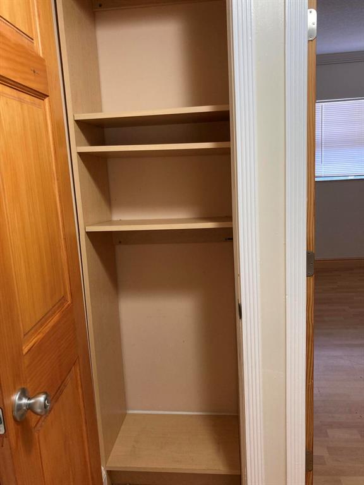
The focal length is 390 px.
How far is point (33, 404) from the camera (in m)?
0.833
